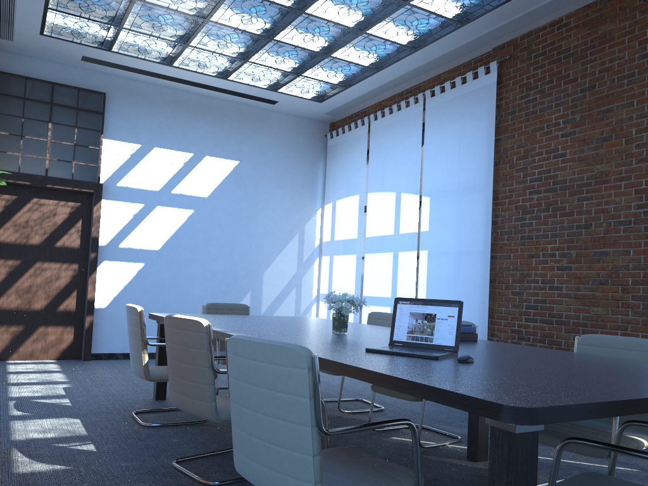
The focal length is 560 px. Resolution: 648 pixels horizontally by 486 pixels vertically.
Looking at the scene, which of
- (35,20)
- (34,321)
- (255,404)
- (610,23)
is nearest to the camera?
(255,404)

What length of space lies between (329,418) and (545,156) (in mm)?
3408

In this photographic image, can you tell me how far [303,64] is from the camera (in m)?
7.26

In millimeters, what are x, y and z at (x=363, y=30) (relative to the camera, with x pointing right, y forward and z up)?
(438, 6211, 2607)

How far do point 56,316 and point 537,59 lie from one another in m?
6.71

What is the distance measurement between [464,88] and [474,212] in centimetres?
154

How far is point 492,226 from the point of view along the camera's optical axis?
20.6 ft

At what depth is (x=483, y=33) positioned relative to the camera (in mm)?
6114

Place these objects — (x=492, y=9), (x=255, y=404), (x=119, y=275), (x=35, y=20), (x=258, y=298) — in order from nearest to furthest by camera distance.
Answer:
(x=255, y=404)
(x=492, y=9)
(x=35, y=20)
(x=119, y=275)
(x=258, y=298)

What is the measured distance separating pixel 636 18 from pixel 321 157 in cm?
541

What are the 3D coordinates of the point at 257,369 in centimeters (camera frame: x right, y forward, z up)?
(-24, 200, -37)

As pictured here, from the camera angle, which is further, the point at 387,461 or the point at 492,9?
the point at 492,9

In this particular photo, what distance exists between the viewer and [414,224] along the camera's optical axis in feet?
24.2

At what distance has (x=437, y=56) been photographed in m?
6.76

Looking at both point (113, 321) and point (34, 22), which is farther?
point (113, 321)

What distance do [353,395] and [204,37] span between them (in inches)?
176

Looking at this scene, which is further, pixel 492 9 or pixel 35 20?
pixel 35 20

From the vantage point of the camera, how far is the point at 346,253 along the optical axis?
8.78m

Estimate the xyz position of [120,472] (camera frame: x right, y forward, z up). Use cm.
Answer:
(-118, 324, -120)

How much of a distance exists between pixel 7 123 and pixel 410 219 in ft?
17.6

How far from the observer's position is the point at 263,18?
6.05 metres

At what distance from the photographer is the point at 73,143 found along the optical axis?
760 cm

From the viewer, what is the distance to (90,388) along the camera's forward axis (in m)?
5.71
